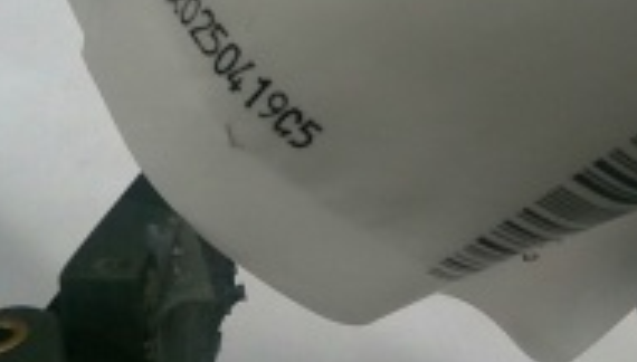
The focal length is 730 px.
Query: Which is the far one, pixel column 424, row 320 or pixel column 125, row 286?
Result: Pixel column 424, row 320
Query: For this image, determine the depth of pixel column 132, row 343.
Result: About 2.8 in
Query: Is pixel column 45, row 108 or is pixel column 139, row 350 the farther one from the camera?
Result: Pixel column 45, row 108
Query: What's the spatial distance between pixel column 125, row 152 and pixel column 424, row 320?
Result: About 3.5 in
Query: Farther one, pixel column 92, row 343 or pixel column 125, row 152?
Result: Pixel column 125, row 152
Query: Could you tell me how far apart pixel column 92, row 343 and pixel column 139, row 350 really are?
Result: About 0.2 in
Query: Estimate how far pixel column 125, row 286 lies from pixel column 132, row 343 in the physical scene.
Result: About 0.2 in
